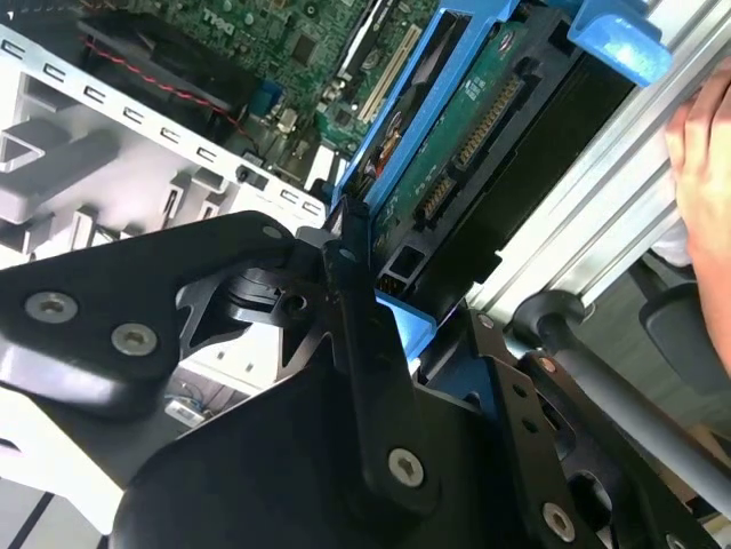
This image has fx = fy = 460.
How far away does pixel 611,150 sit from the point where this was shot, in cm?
Roughly 43.0cm from the viewpoint.

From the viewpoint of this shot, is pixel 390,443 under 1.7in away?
No.

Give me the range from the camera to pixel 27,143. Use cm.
Approximately 39.5cm.

